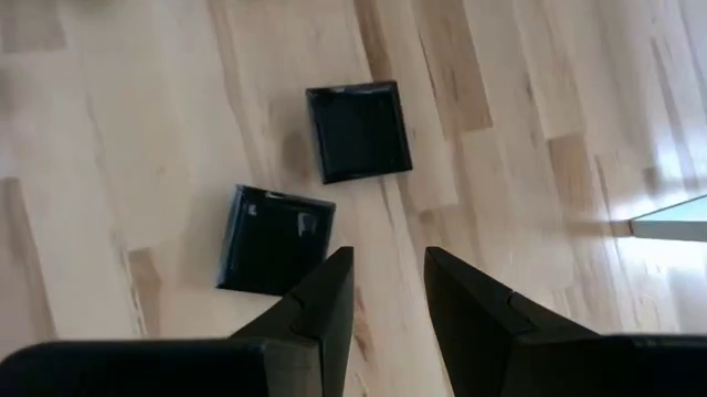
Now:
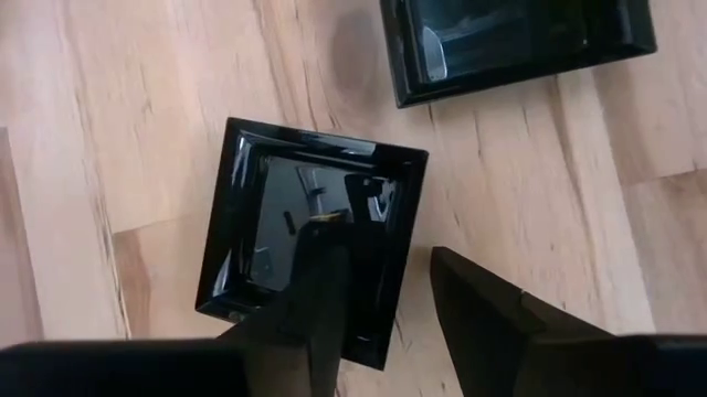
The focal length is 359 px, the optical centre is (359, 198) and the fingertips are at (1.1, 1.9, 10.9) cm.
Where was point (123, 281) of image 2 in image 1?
[137, 283]
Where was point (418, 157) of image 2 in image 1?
[332, 206]
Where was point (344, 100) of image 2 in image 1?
[288, 176]
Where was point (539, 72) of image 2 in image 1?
[377, 174]
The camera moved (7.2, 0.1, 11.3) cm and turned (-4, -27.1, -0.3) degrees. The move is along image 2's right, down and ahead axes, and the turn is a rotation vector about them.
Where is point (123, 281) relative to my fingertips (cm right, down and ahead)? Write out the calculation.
In image 1: (137, 283)
Lens distortion: small
Corrected for the turn = (137, 283) rotated by (4, 27.1, 0.3) degrees = (331, 246)
Disparity in x = 331 - 123 = 208 px
Pixels from centre = 331 - 359 = -28 px
Depth = (focal length * move right - pixels from centre * move ahead) / disparity = (359 * 7.2 - (-28) * 11.3) / 208 = (2584.8 - (-316.4)) / 208 = 2901.2 / 208 = 13.9 cm
Right of the camera ~ -9.3 cm
Down from the camera ~ 3.3 cm
Offset = (right, down, depth) - fingertips = (-9.3, 3.3, 13.9) - (1.1, 1.9, 10.9) = (-10.4, 1.4, 3.0) cm
Would closing now pinch that exact spot? no
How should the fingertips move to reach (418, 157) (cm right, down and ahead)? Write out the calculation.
In image 1: (332, 206)
Lens distortion: small
Corrected for the turn = (332, 206) rotated by (4, 27.1, 0.3) degrees = (510, 180)
Disparity in x = 510 - 418 = 92 px
Pixels from centre = 510 - 359 = 151 px
Depth = (focal length * move right - pixels from centre * move ahead) / disparity = (359 * 7.2 - 151 * 11.3) / 92 = (2584.8 - 1706.3) / 92 = 878.5 / 92 = 9.5 cm
Right of the camera = (x - centre x) * depth / focal length = (418 - 359) * 9.5 / 359 = 1.6 cm
Down from the camera = (y - centre y) * depth / focal length = (157 - 198) * 9.5 / 359 = -1.1 cm
Offset = (right, down, depth) - fingertips = (1.6, -1.1, 9.5) - (1.1, 1.9, 10.9) = (0.5, -3.0, -1.4) cm
Would closing now pinch that exact spot? no
